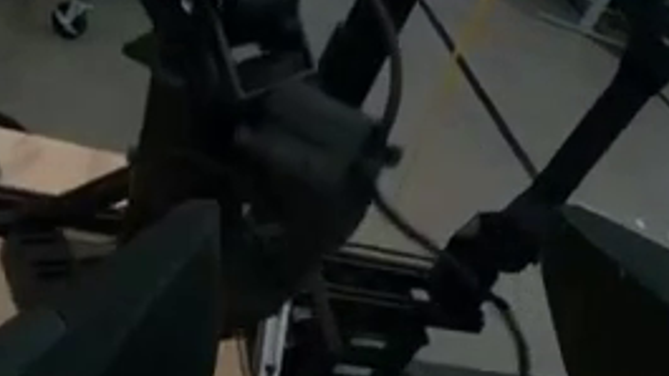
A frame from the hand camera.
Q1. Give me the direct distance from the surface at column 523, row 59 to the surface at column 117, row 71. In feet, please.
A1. Approx. 8.5 feet

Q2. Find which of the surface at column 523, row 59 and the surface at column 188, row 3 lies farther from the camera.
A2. The surface at column 523, row 59

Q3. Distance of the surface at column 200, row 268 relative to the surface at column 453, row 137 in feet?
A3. Approx. 11.0 feet

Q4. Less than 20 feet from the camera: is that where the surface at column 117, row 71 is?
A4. Yes

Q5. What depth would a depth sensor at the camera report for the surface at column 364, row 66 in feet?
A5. Approx. 2.2 feet

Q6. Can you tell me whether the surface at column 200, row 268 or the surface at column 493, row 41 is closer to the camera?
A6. The surface at column 200, row 268

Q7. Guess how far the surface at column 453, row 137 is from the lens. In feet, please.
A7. Approx. 11.2 feet

